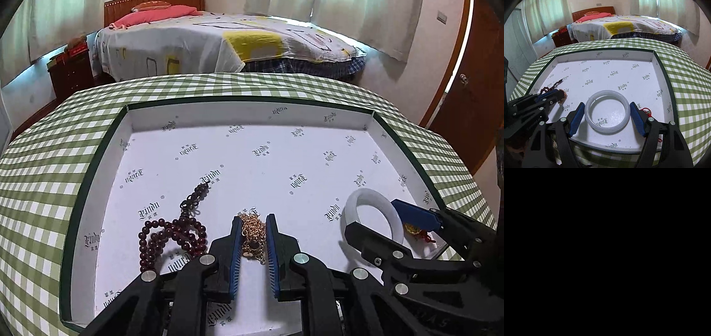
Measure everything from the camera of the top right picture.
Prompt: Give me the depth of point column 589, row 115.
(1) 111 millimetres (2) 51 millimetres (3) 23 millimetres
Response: 1

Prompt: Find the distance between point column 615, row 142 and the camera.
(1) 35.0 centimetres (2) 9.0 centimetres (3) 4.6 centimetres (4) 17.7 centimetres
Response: 2

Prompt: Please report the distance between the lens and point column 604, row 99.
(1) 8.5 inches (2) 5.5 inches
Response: 2

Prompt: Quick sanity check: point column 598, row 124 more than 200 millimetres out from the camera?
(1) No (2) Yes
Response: 1

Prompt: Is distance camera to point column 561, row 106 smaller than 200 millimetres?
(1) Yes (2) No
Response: 1

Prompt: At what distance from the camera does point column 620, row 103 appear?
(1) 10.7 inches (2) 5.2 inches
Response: 2

